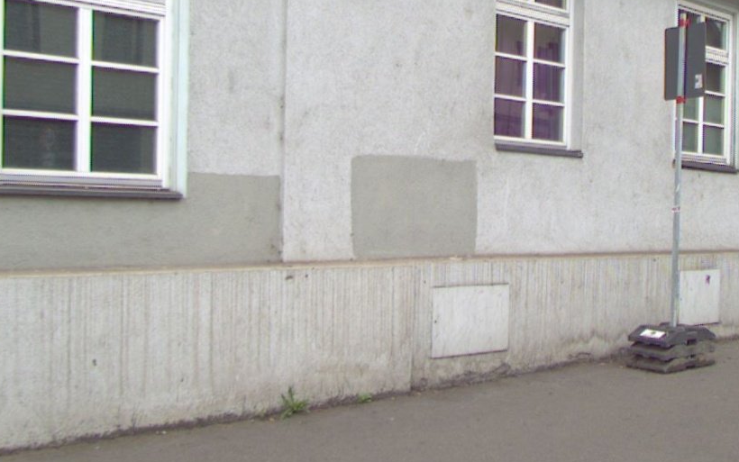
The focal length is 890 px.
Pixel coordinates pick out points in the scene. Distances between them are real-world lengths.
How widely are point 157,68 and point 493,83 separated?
3.18m

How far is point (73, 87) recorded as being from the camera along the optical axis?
5392 mm

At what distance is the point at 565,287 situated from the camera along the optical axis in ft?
24.9

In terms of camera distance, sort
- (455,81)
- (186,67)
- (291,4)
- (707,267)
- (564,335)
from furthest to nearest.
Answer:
(707,267), (564,335), (455,81), (291,4), (186,67)

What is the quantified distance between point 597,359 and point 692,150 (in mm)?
2567

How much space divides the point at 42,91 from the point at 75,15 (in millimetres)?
472

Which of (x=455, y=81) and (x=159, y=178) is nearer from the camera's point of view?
(x=159, y=178)

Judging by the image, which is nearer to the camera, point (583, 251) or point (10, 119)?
point (10, 119)

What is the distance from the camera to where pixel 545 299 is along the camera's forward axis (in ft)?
24.5

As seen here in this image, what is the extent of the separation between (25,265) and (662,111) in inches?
238

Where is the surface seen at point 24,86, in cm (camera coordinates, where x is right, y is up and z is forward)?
(-195, 79, 519)

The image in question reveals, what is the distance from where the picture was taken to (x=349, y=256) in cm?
638

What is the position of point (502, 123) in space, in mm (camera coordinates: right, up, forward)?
(1176, 914, 7841)

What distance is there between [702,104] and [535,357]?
358cm

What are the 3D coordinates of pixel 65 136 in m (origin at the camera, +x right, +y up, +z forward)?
(-1.80, 0.54, 5.42)

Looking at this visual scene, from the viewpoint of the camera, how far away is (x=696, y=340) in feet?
25.0

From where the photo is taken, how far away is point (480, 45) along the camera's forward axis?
712 centimetres

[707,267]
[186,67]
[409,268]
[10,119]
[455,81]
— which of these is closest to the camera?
[10,119]

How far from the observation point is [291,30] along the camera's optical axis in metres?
6.09

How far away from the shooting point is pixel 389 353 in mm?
6434

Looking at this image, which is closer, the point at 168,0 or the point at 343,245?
the point at 168,0

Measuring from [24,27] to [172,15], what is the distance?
2.95ft

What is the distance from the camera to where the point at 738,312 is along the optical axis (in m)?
9.30
